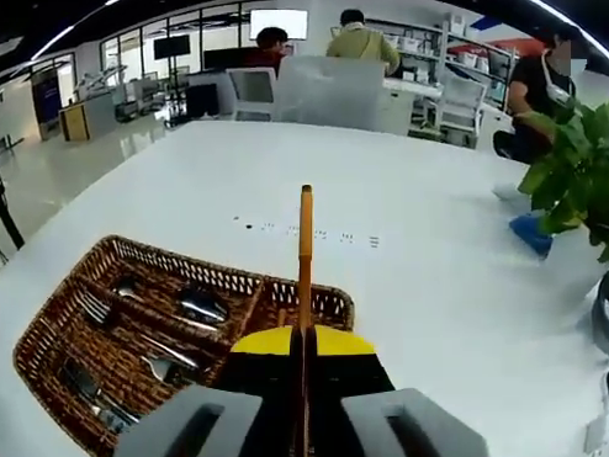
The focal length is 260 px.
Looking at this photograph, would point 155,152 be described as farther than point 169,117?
No

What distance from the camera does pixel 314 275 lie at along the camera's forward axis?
1.131 ft

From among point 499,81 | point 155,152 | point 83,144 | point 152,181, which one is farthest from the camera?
point 83,144

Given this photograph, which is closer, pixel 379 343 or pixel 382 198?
pixel 379 343

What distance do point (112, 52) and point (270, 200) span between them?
6.831 meters

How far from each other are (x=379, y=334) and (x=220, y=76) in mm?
4446

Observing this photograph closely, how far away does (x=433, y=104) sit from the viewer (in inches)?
87.04

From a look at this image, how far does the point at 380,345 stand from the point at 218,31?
589.7cm

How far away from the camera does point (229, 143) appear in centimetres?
71.1

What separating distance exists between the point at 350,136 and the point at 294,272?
23.38 inches

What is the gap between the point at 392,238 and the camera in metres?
0.407

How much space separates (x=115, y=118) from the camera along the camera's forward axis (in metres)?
3.725

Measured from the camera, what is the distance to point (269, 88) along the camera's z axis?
5.394 feet

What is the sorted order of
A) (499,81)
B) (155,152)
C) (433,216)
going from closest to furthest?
(433,216) < (155,152) < (499,81)

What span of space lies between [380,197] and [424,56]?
4.438 metres

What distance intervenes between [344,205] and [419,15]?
4.714 m

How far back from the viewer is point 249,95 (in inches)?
69.60

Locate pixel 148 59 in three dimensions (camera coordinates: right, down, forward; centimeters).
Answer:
(-341.9, -363.9, 402.2)

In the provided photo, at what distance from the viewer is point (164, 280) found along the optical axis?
30.8cm

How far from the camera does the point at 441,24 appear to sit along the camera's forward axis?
2897mm

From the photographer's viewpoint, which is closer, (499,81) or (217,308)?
(217,308)

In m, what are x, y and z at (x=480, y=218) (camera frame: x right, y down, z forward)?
(0.373, -0.014, 0.461)

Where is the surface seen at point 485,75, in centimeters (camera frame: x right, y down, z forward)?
(306.3, -247.6, 299.2)
